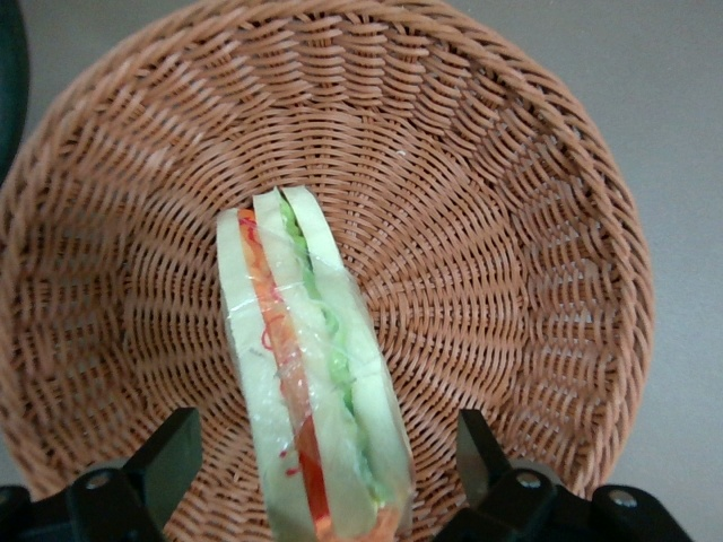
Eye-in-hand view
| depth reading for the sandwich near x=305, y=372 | 15 centimeters |
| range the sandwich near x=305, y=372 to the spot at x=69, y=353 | 14 centimeters |
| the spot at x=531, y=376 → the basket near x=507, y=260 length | 6 centimeters |
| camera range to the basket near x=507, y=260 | 23 centimeters |
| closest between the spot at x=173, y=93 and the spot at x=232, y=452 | the spot at x=173, y=93 |
